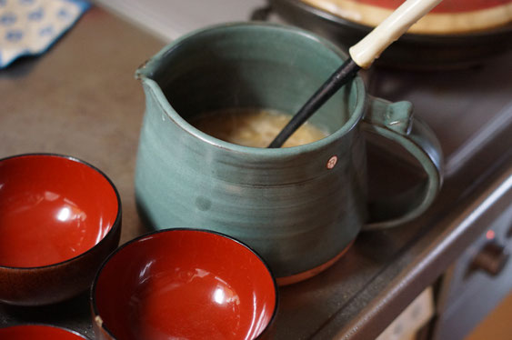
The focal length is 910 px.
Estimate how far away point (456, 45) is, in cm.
75.2
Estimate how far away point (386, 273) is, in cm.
67.2
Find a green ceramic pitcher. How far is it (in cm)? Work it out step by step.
Location: (266, 181)
Endpoints: (146, 99), (425, 208)
Apparent size = √((425 - 146)² + (208 - 99)²) = 300 px
Physical size ≈ 20.1 cm
Distance from the camera = focal length · physical size / apparent size = 910 · 20.1 / 300 = 61.0 cm
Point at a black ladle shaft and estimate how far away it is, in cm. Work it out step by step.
Location: (317, 100)
Endpoints: (270, 147), (355, 63)
Apparent size = √((355 - 270)² + (147 - 63)²) = 120 px
Physical size ≈ 8.4 cm
Distance from the camera = focal length · physical size / apparent size = 910 · 8.4 / 120 = 63.7 cm
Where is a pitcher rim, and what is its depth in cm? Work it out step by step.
Location: (235, 147)
Endpoints: (135, 75), (364, 111)
Apparent size = √((364 - 135)² + (111 - 75)²) = 232 px
Physical size ≈ 15.0 cm
Distance from the camera = focal length · physical size / apparent size = 910 · 15.0 / 232 = 58.8 cm
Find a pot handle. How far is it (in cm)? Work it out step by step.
Location: (414, 145)
Endpoints: (396, 102), (417, 215)
Apparent size = √((417 - 396)² + (215 - 102)²) = 115 px
Physical size ≈ 7.8 cm
Distance from the camera = focal length · physical size / apparent size = 910 · 7.8 / 115 = 61.7 cm
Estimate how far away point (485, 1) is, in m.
0.765
